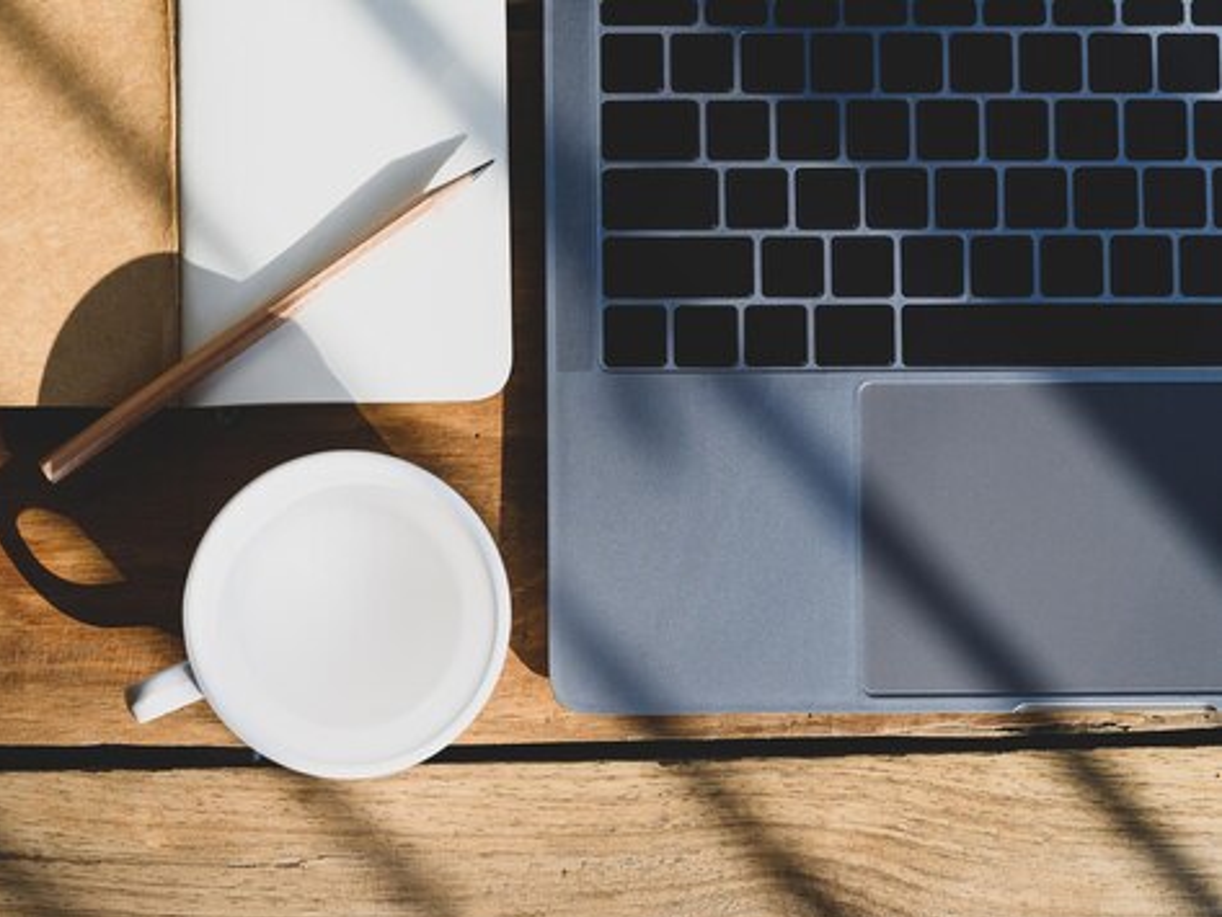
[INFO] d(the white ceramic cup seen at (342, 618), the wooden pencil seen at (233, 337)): 3 inches
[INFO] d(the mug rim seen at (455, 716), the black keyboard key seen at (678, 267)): 5 inches
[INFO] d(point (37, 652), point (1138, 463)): 12 inches
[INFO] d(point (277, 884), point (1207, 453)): 11 inches
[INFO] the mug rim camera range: 22 inches
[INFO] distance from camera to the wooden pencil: 23 inches
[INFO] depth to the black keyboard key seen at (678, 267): 23 inches
